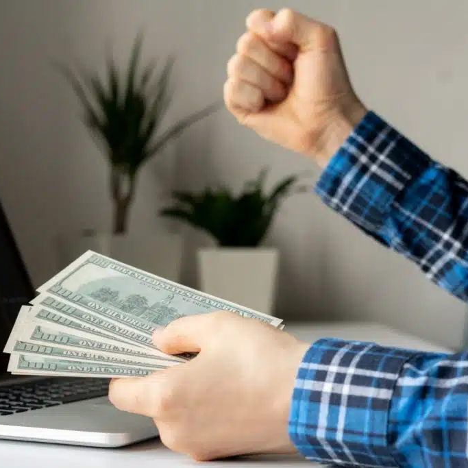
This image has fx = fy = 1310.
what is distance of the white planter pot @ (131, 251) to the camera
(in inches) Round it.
62 inches

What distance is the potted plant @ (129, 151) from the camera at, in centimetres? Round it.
164 centimetres

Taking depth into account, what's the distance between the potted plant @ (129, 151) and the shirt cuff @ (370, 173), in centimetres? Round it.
69 centimetres

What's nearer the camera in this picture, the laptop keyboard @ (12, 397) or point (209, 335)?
Point (209, 335)

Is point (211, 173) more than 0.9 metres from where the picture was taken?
Yep

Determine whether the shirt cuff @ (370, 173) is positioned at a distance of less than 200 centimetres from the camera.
Yep

